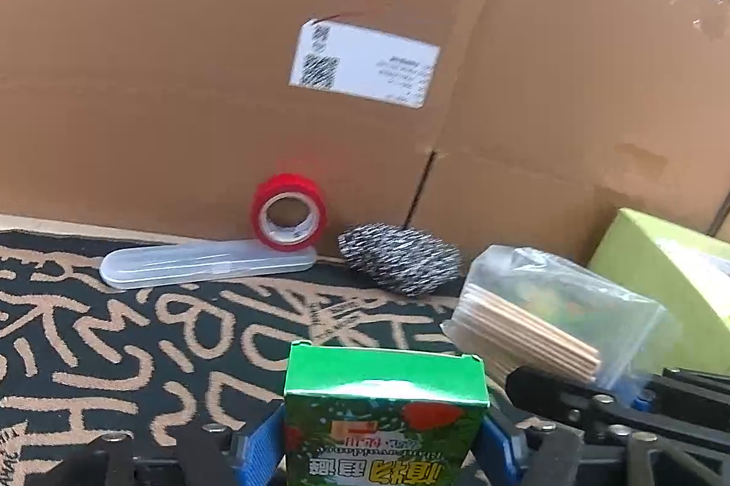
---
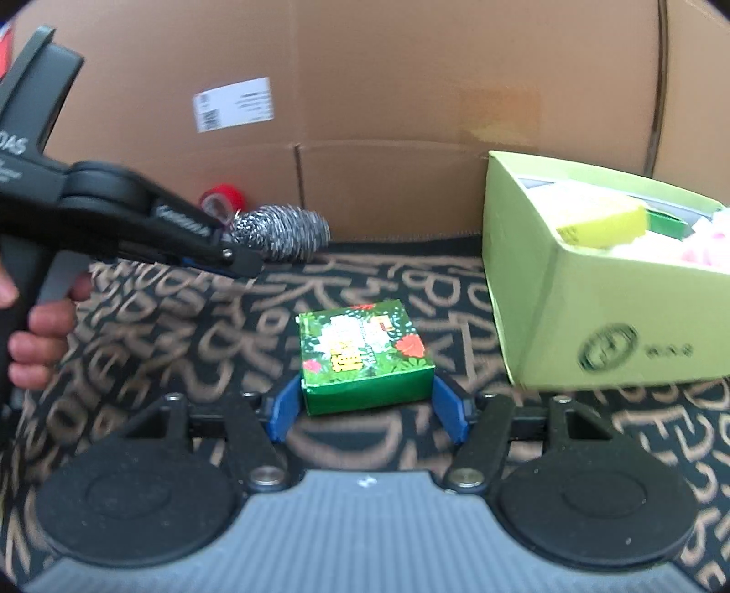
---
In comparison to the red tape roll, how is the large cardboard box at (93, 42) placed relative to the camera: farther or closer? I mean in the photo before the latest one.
closer
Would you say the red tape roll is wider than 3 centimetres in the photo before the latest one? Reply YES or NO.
YES
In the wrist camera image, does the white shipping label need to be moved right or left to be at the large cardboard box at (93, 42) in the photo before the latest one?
left
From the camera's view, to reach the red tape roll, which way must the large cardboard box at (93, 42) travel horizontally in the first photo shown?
right
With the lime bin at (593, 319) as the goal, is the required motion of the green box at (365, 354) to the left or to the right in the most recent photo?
right
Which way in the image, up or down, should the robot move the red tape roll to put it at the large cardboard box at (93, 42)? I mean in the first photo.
up
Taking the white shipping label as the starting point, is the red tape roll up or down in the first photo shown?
down
